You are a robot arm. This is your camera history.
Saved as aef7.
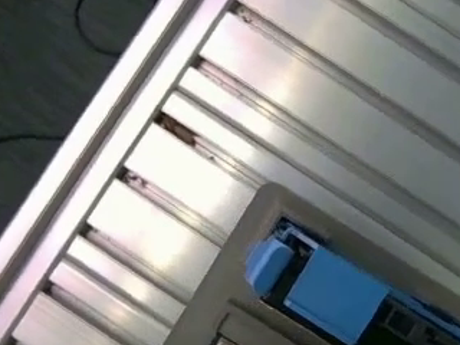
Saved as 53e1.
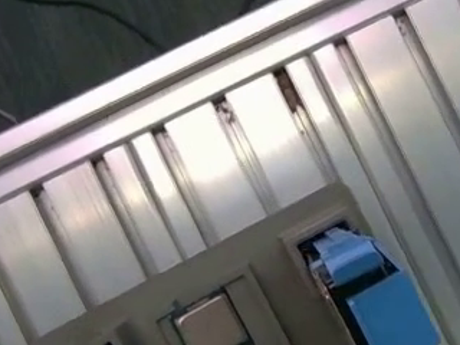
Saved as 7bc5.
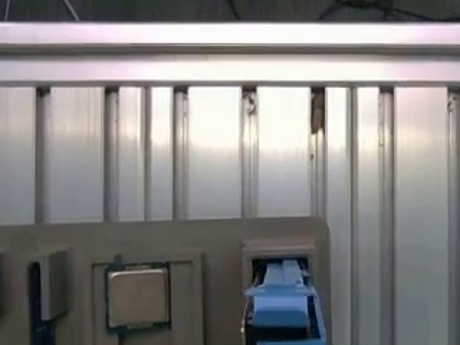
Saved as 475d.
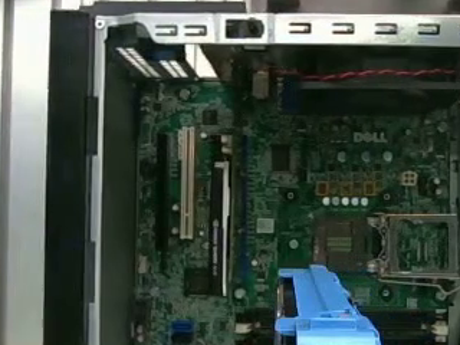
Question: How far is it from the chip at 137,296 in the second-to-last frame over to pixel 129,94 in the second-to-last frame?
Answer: 11.6cm

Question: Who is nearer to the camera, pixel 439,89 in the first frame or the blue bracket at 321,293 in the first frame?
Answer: the blue bracket at 321,293 in the first frame

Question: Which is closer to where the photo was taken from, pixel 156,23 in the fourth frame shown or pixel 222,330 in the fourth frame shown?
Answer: pixel 156,23 in the fourth frame shown

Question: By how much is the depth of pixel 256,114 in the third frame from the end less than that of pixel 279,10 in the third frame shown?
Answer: 84.6cm

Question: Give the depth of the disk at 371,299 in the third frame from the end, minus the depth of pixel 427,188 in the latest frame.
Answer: -25.5cm

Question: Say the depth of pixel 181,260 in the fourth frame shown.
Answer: 44.8cm

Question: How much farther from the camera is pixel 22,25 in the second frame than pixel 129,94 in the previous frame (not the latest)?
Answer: 90.0cm

